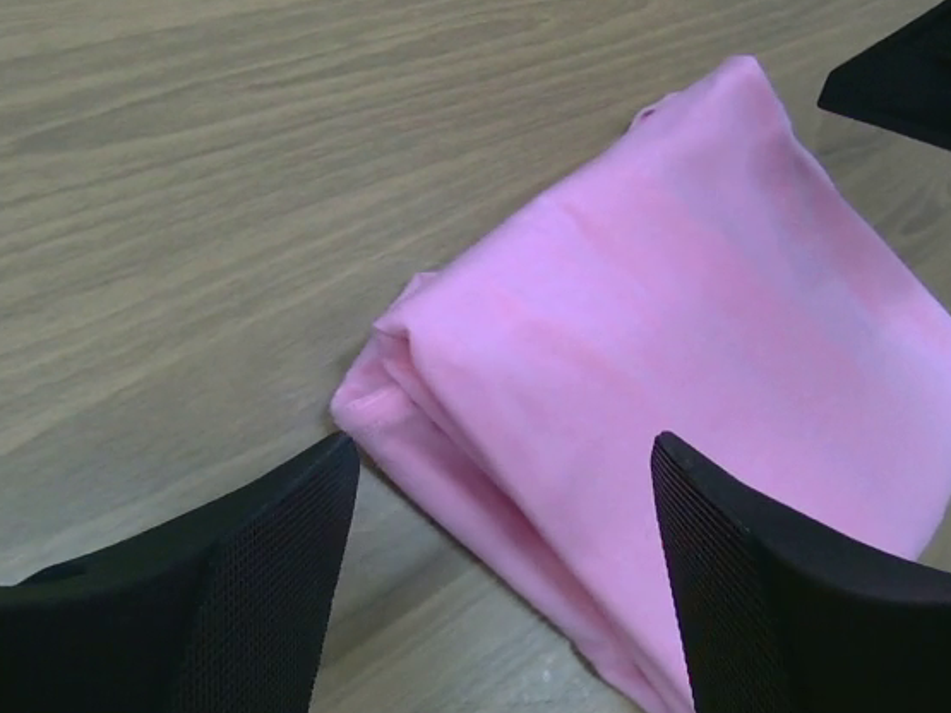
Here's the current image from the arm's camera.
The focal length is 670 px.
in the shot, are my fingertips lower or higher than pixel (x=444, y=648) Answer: Higher.
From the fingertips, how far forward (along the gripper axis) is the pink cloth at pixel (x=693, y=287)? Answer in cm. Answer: 11.1 cm.
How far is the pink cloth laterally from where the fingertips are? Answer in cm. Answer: Right: 7.1 cm.
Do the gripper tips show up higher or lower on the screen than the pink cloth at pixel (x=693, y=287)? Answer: Lower.
